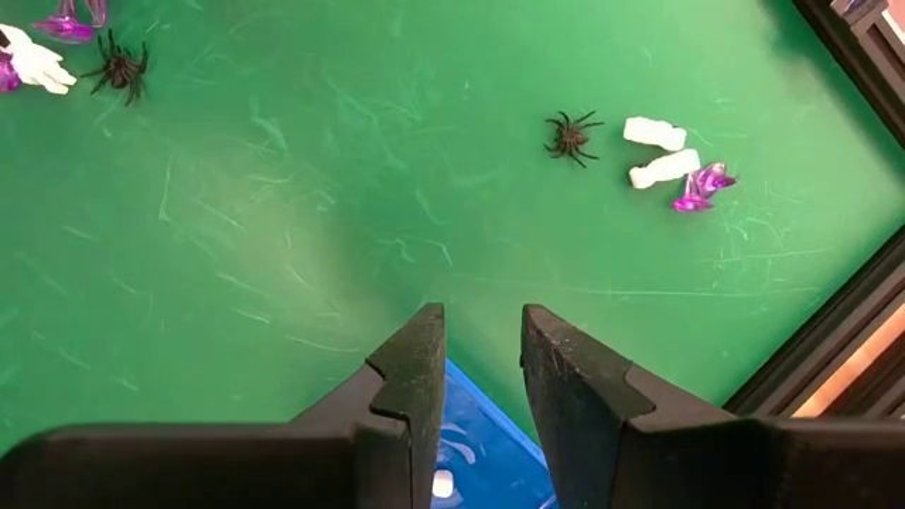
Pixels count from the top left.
Checking: how far is the blue basket at (474, 439) from my camera right now? Roughly is fine. Spell it out. Twenty-six centimetres.
As viewed from the wrist camera, by how much is the blue basket at (474, 439) above or below the gripper's line? Roughly is fine. Spell it out. Thirteen centimetres down.
